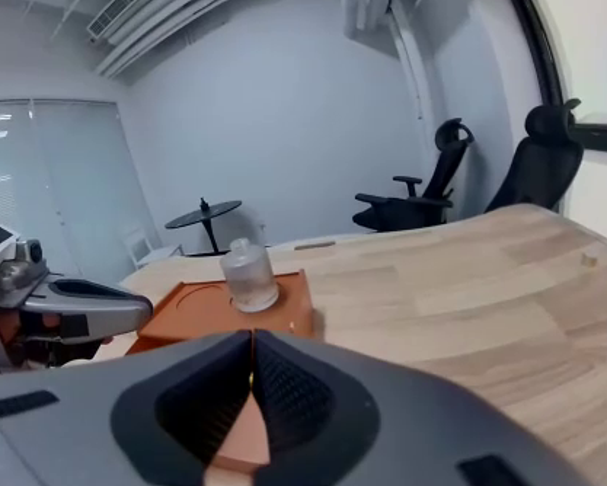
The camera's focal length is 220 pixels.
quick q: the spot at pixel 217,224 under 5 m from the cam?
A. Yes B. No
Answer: A. Yes
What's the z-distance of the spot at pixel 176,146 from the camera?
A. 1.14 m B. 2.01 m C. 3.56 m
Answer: B. 2.01 m
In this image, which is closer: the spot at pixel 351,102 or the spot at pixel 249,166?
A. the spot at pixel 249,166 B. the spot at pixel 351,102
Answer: B. the spot at pixel 351,102
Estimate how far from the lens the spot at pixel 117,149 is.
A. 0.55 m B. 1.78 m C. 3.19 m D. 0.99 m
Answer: B. 1.78 m
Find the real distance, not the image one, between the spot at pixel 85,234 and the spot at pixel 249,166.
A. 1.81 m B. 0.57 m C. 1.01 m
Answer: A. 1.81 m
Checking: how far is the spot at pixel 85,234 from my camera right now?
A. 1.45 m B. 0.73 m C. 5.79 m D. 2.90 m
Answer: A. 1.45 m
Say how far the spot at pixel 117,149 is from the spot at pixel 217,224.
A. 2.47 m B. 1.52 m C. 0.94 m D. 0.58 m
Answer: B. 1.52 m
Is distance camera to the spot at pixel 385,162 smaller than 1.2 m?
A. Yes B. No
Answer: B. No
